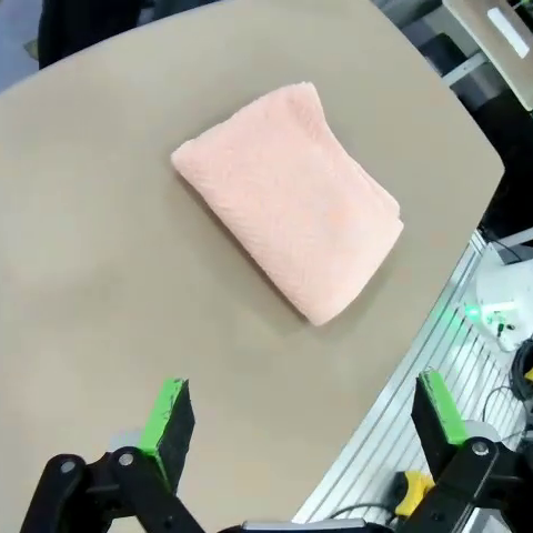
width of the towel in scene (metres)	0.245
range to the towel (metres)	0.447
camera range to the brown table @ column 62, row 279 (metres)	0.346
